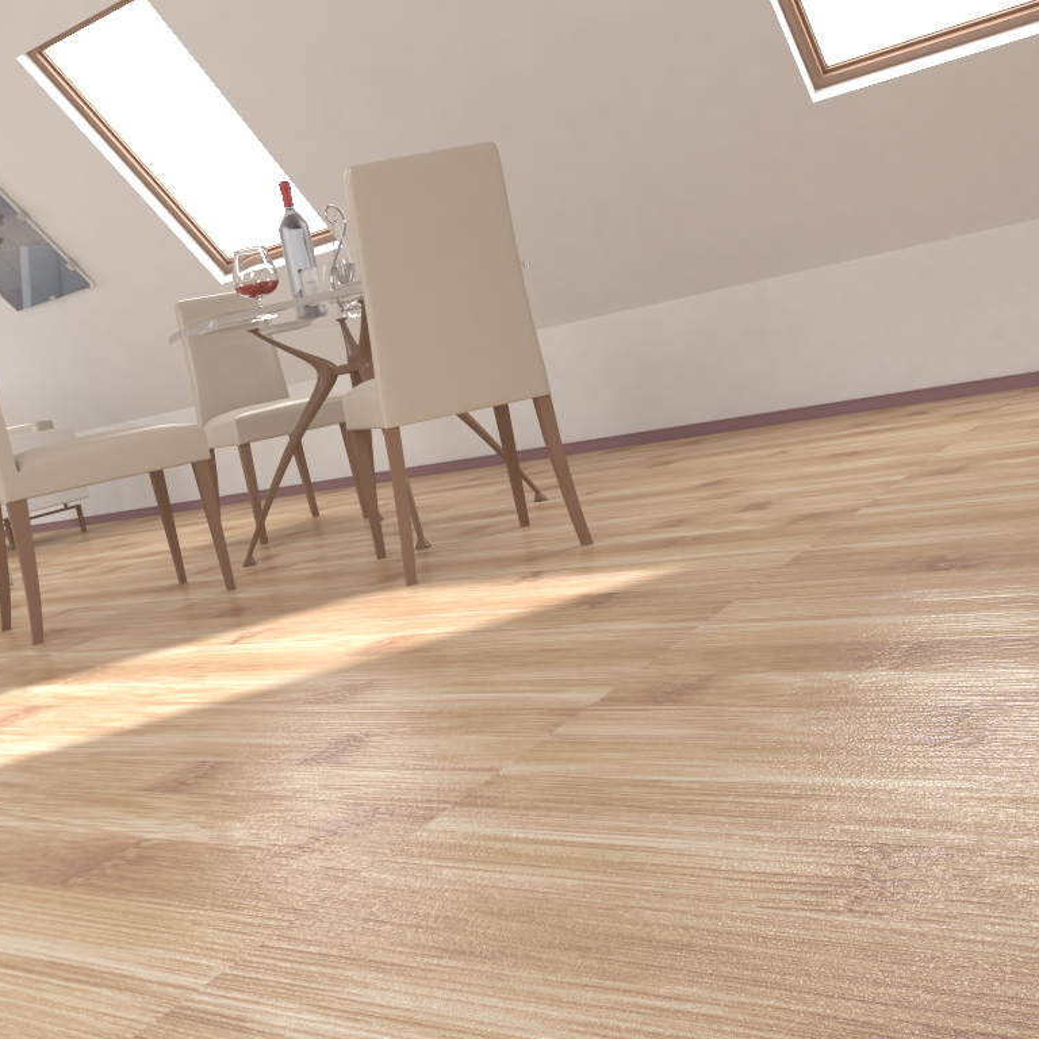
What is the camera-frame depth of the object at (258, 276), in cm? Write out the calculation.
Edge pixels: (259, 246), (259, 306)
Actual span across the view ~ 17.7 cm
Apparent span = 306 - 246 = 60 px
Focal length ~ 1200 px
Depth = focal length * actual span / apparent span = 1200 * 17.7 / 60 = 354.0 cm
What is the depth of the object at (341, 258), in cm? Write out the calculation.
Edge pixels: (335, 204), (335, 289)
Actual span across the view ~ 27.7 cm
Apparent span = 289 - 204 = 85 px
Depth = focal length * actual span / apparent span = 1200 * 27.7 / 85 = 391.1 cm
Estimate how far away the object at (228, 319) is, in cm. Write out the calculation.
Edge pixels: (187, 325), (260, 315)
Actual span across the view ~ 22.4 cm
Apparent span = sqrt((260 - 187)**2 + (325 - 315)**2) = 74 px
Depth = focal length * actual span / apparent span = 1200 * 22.4 / 74 = 363.2 cm
